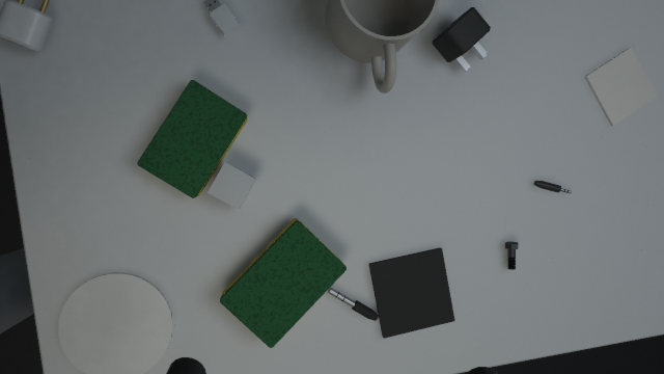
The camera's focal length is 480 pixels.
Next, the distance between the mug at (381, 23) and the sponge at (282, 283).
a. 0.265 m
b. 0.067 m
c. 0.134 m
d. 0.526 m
a
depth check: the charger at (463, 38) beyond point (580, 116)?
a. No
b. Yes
a
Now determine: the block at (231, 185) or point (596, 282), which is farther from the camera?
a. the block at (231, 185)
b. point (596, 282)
b
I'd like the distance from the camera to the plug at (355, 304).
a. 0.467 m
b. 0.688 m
a
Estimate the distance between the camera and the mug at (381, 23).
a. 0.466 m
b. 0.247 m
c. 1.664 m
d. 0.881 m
a
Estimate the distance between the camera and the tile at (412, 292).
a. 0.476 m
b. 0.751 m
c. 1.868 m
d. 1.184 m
a
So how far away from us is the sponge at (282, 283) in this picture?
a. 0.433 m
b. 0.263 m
a
